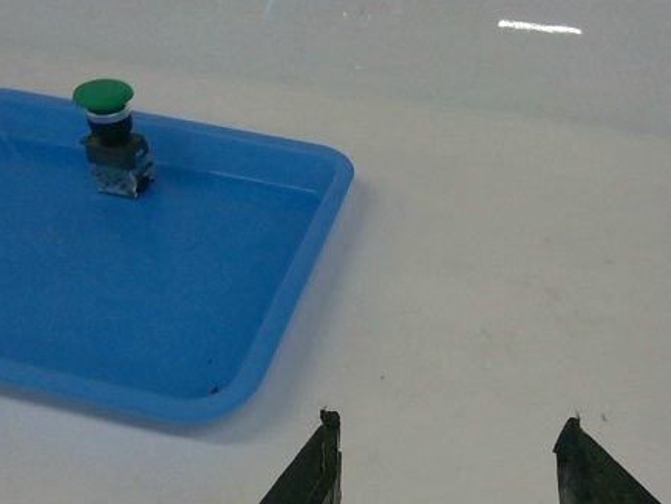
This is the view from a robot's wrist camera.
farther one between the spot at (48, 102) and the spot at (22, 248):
spot at (48, 102)
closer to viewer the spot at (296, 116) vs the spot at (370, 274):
spot at (370, 274)
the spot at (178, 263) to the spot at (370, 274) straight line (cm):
12.5
